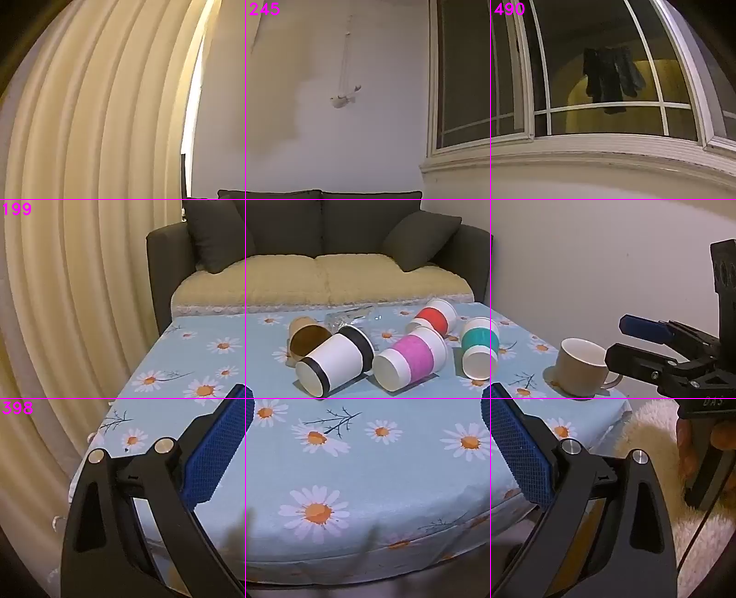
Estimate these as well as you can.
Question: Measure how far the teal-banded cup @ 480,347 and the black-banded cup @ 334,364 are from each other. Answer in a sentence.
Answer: I get 8.3 in.

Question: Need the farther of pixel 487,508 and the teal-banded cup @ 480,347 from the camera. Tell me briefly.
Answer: Farther: the teal-banded cup @ 480,347

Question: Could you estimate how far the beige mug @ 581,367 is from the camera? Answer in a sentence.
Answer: I'd estimate 12.8 in.

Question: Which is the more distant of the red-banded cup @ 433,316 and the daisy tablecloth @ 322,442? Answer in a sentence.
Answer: The red-banded cup is farther.

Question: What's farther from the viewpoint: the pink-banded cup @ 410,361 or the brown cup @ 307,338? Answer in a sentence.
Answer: The brown cup is deeper.

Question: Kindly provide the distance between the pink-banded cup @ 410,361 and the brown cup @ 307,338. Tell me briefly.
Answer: roughly 6.4 in

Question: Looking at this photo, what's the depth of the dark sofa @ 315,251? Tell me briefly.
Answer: Close to 54.9 in.

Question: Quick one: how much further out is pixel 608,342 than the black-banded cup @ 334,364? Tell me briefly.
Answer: Estimated 9.2 in.

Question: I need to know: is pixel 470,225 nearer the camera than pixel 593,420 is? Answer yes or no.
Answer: No

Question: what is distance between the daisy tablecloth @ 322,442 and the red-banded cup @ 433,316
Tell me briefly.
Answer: Best guess: 11.8 in.

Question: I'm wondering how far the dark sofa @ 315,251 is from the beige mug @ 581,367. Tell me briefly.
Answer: Somewhere around 50.1 in.

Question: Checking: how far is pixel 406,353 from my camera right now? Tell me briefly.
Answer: Maybe 14.4 in.

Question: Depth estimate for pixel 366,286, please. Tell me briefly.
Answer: Around 38.9 in.

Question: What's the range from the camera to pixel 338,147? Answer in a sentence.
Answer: It's 55.3 in away.

